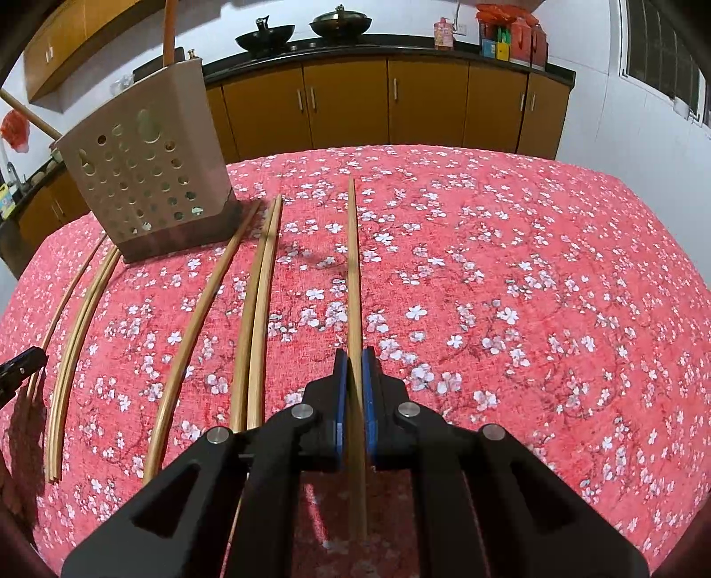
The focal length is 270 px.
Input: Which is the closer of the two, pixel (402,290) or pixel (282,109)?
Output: Pixel (402,290) is closer to the camera.
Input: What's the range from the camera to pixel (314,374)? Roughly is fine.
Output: The depth is 0.13 m.
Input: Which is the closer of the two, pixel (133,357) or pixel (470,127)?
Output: Closer: pixel (133,357)
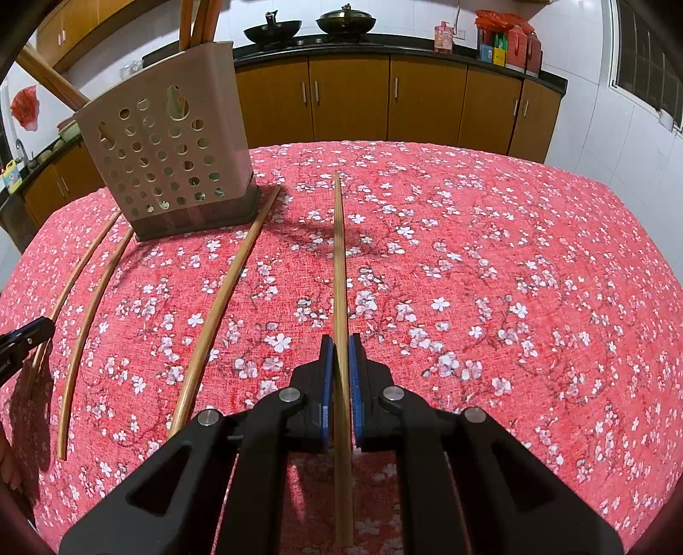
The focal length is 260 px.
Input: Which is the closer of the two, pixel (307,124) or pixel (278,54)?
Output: Pixel (278,54) is closer to the camera.
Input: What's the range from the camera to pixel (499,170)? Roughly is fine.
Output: The depth is 0.27 m.
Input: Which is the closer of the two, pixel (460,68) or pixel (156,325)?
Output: Closer: pixel (156,325)
